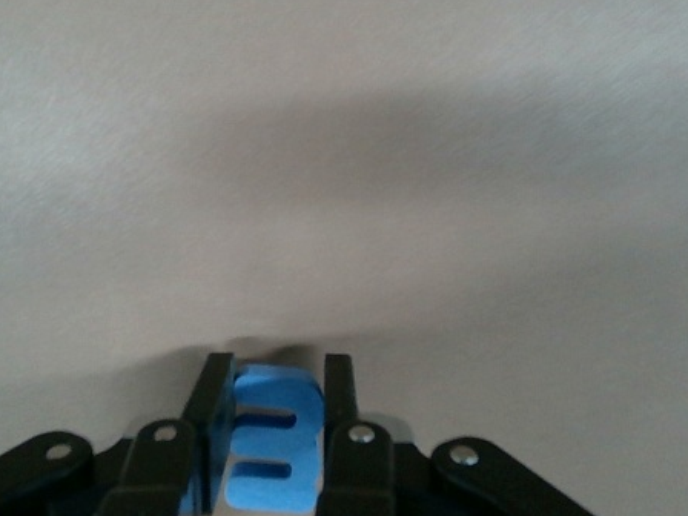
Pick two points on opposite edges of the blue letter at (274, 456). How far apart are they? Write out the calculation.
True size ≈ 3.9 cm
Opposite edges: (269, 512), (284, 367)
Size in pixels = √((284 − 269)² + (512 − 367)²) = 146 px
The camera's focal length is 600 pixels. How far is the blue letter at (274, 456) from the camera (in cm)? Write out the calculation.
Depth = focal length × true size / size in pixels = 600 × 3.9 / 146 = 16.0 cm
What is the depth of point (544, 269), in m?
0.170
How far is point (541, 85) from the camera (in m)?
0.167
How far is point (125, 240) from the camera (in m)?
0.162
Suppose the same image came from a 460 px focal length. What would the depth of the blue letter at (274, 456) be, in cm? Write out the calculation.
Depth = focal length × true size / size in pixels = 460 × 3.9 / 146 = 12.3 cm
